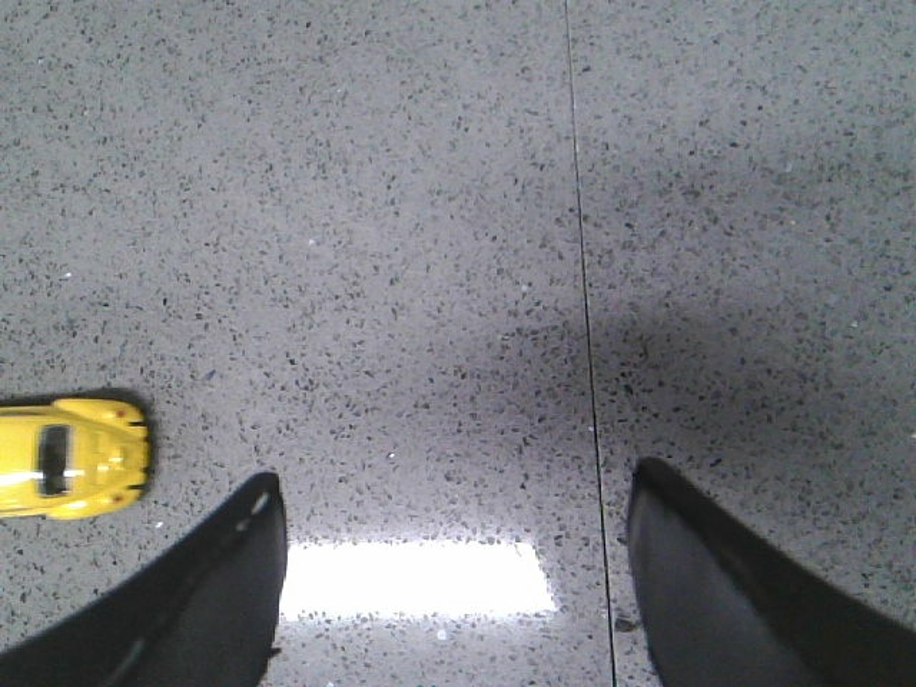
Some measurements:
How far must the arm move sideways so the gripper is aligned with the yellow beetle? Round it. Reply in plain English.
Answer: About 15 centimetres to the left, I think.
What's the remaining forward stroke to the yellow beetle? Round it. Reply in plain English.
Answer: Roughly 14 centimetres.
